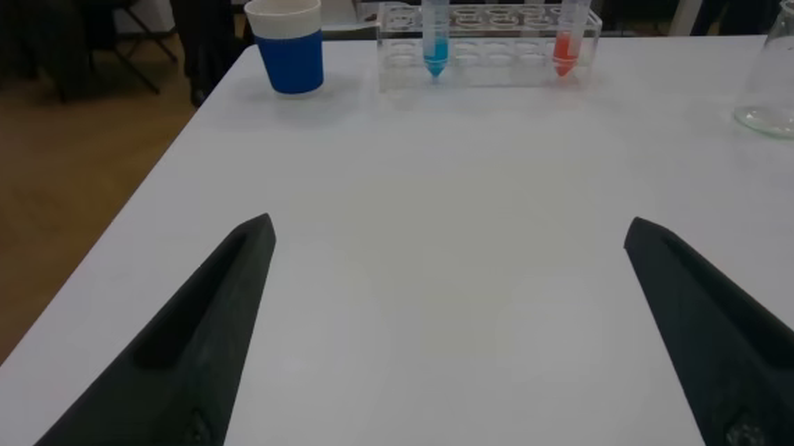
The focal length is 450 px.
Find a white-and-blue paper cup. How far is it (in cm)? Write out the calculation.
Position in the image: (285, 20)
Edges: (259, 47), (321, 45)
Apparent size = sqrt((321 - 259)^2 + (47 - 45)^2) = 62 px
Real size: about 6.4 cm
Distance = focal length * real size / apparent size = 450 * 6.4 / 62 = 46.5 cm
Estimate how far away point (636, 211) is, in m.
0.35
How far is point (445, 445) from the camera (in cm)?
22.2
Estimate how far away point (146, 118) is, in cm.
201.1
